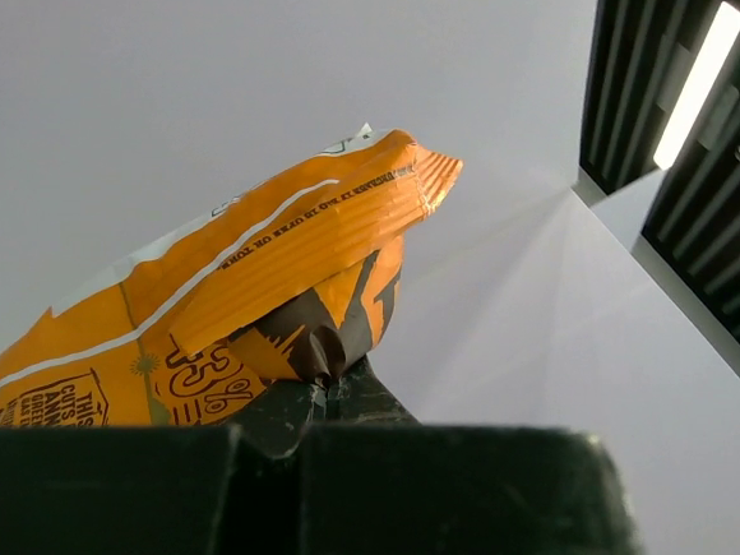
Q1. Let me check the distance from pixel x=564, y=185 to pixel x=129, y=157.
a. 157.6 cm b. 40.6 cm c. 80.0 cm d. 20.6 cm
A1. c.

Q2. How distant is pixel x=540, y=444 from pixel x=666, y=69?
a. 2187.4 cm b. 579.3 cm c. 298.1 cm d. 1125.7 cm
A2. c.

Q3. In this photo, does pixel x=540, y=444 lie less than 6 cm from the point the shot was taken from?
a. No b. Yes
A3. b.

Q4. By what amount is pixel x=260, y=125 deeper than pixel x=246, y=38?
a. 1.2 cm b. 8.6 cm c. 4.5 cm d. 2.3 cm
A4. b.

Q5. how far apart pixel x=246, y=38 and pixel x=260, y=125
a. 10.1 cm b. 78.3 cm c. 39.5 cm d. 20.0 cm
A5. a.

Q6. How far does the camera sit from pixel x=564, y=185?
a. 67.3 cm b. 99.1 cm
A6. b.

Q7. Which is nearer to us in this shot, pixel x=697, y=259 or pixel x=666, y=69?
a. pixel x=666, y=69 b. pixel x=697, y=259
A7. a.

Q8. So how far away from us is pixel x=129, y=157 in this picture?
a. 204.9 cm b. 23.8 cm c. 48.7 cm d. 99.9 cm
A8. c.

